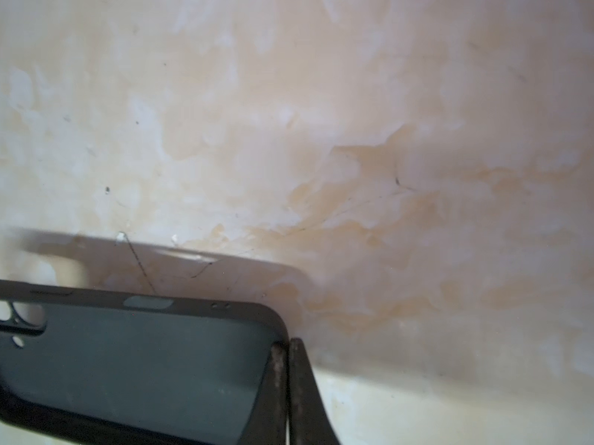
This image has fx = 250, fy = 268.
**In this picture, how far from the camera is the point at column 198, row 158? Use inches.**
about 4 inches

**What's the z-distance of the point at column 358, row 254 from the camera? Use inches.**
about 4 inches

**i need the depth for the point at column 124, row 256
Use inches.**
about 4 inches

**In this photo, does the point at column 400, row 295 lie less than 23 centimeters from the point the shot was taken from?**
yes

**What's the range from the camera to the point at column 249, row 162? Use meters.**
about 0.10 meters

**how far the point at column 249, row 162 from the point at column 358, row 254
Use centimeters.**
about 5 centimeters

